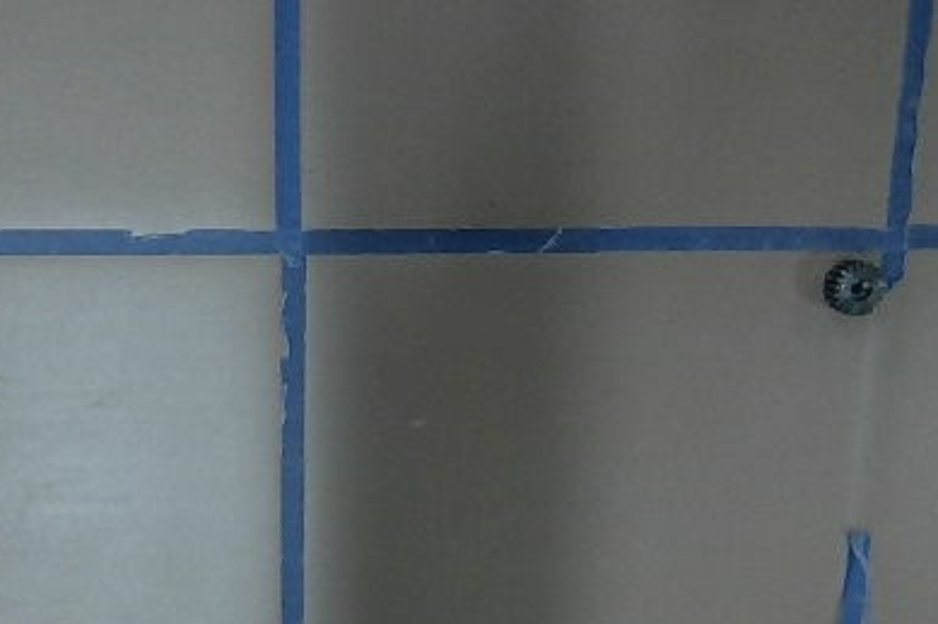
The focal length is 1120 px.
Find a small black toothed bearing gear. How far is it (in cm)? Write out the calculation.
Position in the image: (852, 283)
Edge pixels: (823, 286), (886, 286)
Apparent size = 886 - 823 = 63 px
Actual size ≈ 2.4 cm
Depth = focal length × actual size / apparent size = 1120 × 2.4 / 63 = 42.7 cm
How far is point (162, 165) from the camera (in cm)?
43.4
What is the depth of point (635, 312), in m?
0.450
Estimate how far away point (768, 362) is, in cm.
45.6
